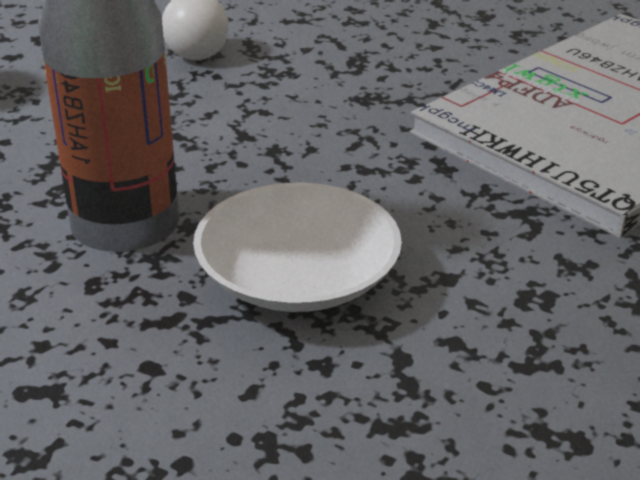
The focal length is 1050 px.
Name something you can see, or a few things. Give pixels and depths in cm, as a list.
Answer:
- book (556,124): 54.2 cm
- ball (195,28): 60.3 cm

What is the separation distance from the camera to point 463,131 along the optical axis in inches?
21.07

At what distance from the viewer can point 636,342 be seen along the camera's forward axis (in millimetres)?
421

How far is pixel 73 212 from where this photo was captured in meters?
0.47

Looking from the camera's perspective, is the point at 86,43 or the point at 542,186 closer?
the point at 86,43

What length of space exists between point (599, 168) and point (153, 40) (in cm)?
22.3

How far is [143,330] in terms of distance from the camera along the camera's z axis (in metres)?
0.42

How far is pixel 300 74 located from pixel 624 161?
7.86 inches

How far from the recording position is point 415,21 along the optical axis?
26.73 inches

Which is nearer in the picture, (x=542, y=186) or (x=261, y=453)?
(x=261, y=453)

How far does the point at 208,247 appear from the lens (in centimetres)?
44.7

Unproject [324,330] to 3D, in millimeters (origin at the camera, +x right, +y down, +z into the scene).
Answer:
(2, 37, 426)

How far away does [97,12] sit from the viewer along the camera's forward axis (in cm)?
40.9

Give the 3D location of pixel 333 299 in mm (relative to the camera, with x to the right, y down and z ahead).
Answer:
(5, 23, 411)

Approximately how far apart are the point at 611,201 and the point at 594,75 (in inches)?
5.17

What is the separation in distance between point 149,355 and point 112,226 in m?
0.07

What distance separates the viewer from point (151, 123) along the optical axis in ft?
1.45

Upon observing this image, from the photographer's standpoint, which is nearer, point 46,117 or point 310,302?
point 310,302
